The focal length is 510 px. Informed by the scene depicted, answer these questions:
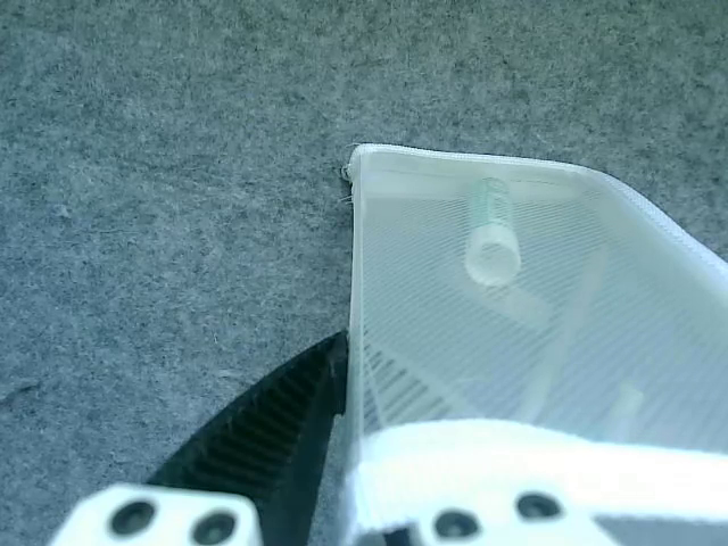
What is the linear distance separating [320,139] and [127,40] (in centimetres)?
10.5

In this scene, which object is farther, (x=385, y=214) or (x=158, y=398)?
(x=158, y=398)

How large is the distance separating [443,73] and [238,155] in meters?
0.109

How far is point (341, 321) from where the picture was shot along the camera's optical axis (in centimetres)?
26.6

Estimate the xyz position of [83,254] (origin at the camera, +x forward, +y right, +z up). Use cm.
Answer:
(26.4, -14.2, 0.9)

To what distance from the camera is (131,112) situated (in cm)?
25.6

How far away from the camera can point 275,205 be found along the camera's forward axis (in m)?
0.260

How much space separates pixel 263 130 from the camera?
0.256 meters

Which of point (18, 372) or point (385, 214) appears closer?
point (385, 214)

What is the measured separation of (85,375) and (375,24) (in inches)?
9.13

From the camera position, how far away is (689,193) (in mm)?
256

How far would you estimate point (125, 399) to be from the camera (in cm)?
27.2

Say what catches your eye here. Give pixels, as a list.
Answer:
- clear cylindrical tube (491, 233)
- translucent white mesh pouch (489, 341)

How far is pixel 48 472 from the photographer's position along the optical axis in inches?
10.92

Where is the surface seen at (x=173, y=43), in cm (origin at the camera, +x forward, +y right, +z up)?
(25.3, -9.2, 11.1)

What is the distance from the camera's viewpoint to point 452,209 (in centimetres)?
24.6
